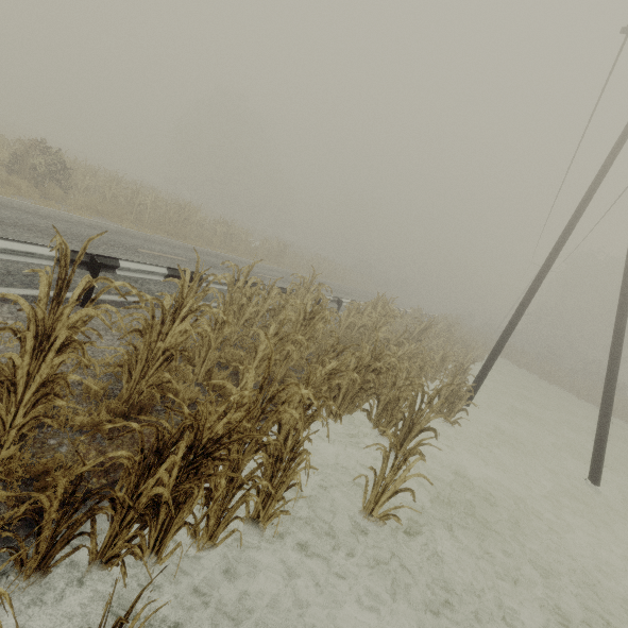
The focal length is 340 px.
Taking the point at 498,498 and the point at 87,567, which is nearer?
the point at 87,567

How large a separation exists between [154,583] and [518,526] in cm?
644

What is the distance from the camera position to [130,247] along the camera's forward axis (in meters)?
10.4

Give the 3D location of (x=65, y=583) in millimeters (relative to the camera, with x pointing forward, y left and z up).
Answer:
(2672, 1902, -2068)

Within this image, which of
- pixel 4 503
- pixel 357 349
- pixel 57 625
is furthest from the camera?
pixel 357 349

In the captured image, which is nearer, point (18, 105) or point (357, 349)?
point (357, 349)

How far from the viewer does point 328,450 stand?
237 inches

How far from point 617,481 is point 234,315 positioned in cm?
1511

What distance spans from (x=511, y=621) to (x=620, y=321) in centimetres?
862

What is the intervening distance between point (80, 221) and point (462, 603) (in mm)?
13357

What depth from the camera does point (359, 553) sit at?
419 cm

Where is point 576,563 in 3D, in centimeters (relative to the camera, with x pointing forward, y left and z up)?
(599, -472, -448)

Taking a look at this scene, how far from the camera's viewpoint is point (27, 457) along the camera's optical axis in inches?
109

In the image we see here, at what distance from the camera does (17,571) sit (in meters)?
2.46

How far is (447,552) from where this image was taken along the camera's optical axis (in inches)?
192

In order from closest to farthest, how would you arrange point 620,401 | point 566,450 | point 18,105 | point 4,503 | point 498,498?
point 4,503 → point 498,498 → point 566,450 → point 620,401 → point 18,105

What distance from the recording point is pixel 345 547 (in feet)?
13.7

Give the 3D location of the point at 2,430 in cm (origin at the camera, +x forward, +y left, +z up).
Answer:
(297, 264, -99)

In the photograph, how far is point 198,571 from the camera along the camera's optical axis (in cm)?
320
